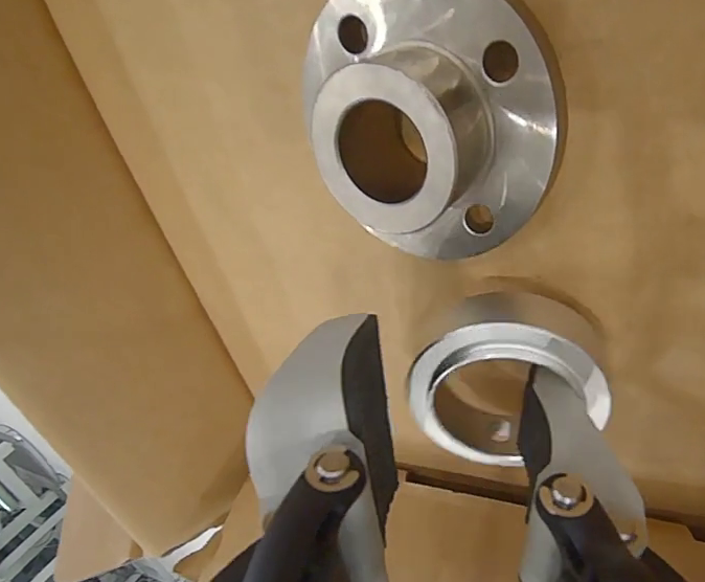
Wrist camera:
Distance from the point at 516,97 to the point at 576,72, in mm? 12
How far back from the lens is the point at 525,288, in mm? 114
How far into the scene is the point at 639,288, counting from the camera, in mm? 98
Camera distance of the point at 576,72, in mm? 89
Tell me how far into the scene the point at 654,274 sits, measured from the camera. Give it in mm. 95
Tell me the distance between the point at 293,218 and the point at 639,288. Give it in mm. 92
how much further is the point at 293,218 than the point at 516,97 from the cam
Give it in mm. 57
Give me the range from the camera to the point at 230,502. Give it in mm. 215
